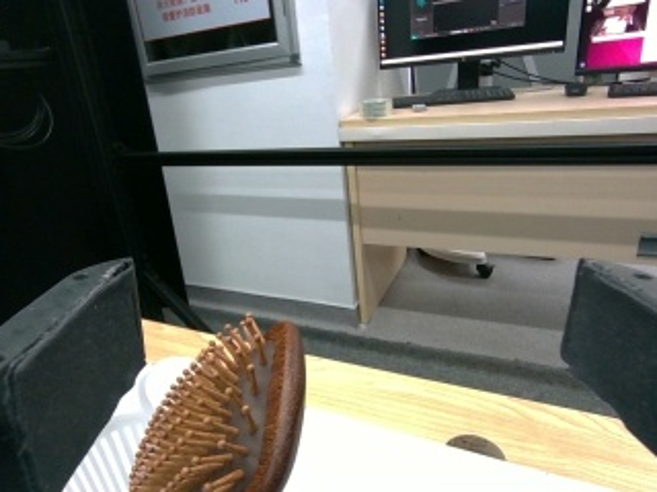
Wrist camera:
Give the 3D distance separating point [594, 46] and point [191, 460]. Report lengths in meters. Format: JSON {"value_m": 1.56}
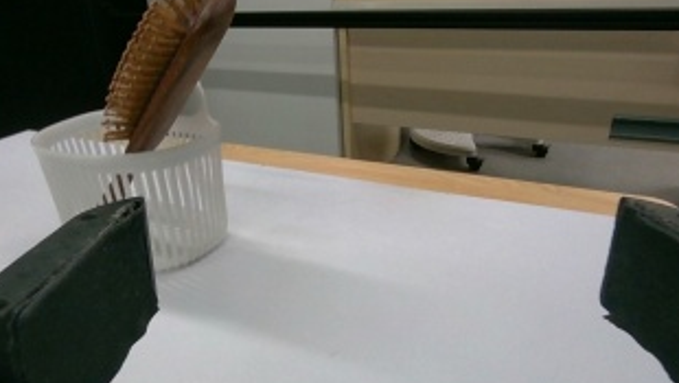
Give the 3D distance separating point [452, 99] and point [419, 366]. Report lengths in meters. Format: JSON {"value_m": 1.29}
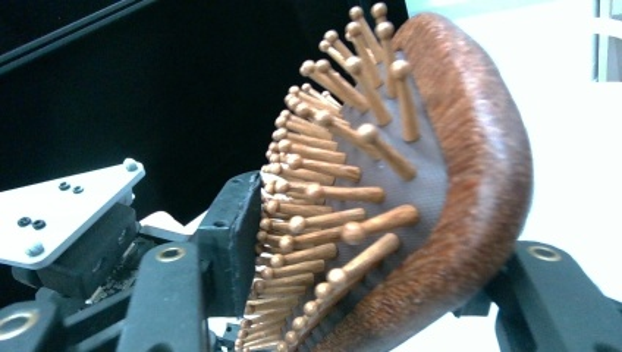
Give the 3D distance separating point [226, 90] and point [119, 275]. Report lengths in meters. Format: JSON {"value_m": 1.19}
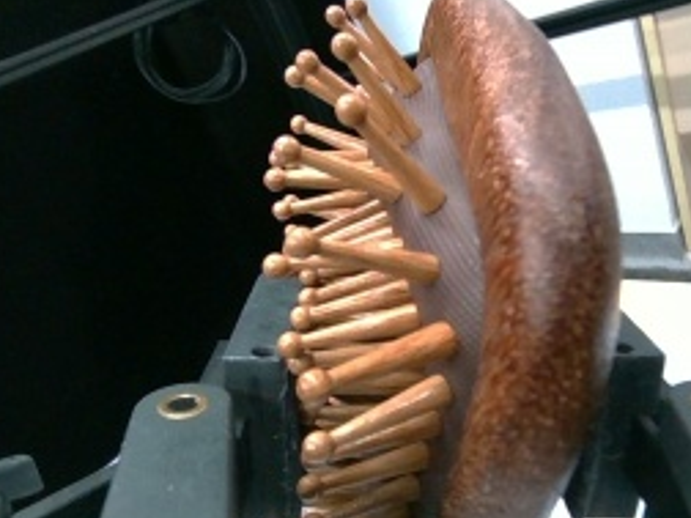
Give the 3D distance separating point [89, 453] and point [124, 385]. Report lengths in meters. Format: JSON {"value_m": 0.16}
